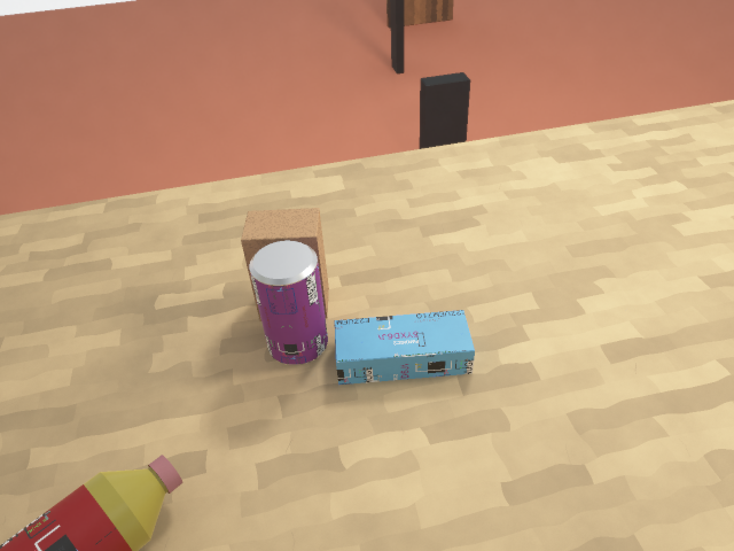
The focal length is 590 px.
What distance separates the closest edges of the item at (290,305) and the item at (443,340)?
about 10 millimeters
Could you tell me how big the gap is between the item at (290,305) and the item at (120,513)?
about 155 millimeters
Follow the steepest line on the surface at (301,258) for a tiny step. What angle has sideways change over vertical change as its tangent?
about 90 deg
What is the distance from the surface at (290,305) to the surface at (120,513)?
about 223 millimeters
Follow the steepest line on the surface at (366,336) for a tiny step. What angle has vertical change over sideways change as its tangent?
about 0 deg
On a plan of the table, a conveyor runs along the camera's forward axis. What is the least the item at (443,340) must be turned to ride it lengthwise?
about 88 deg
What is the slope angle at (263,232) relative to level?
about 1 deg
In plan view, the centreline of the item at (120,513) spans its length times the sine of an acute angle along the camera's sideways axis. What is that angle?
about 46 deg
